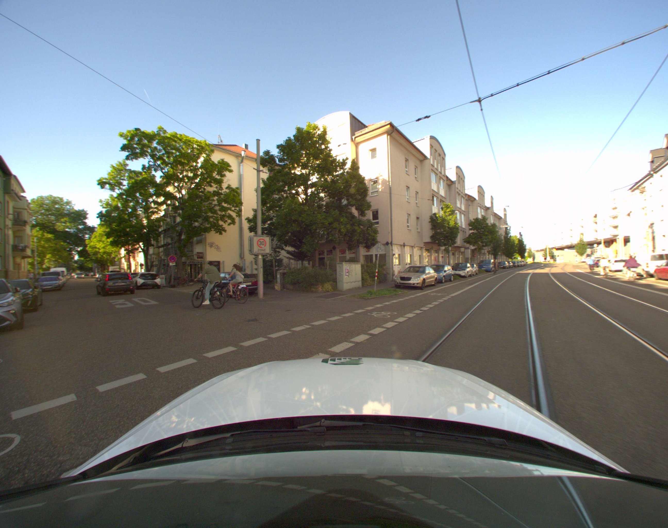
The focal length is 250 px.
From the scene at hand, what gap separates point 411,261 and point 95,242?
248ft

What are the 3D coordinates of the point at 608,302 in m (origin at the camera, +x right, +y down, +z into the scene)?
(9.09, 1.32, 8.41)

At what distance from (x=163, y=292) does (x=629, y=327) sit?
23.1 meters

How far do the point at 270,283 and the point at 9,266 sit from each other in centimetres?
3615

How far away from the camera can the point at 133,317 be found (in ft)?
27.3

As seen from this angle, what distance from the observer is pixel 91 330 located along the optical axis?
668 cm

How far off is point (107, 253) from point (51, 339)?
7673 centimetres

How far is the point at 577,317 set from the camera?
6413 millimetres

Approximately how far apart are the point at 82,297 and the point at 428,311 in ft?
69.3

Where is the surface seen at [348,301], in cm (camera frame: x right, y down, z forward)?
(44, 173, 1133)

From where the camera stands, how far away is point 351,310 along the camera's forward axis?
27.6ft

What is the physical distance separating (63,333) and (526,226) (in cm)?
4066

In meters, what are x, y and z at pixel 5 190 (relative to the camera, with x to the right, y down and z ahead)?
(-38.59, -8.24, 28.92)

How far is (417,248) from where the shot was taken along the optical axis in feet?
87.2

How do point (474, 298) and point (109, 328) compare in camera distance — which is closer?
point (109, 328)

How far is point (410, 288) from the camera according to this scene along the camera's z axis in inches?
625

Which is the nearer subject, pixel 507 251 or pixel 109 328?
pixel 109 328

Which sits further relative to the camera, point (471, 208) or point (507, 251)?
point (507, 251)

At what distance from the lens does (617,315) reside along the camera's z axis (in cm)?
653

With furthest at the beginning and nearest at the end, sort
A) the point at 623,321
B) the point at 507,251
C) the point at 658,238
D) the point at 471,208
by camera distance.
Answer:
the point at 507,251 → the point at 471,208 → the point at 658,238 → the point at 623,321

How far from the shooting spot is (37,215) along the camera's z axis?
75.3 m

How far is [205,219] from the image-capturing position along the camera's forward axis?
22.1 metres

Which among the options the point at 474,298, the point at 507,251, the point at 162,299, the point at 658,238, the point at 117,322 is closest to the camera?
the point at 117,322
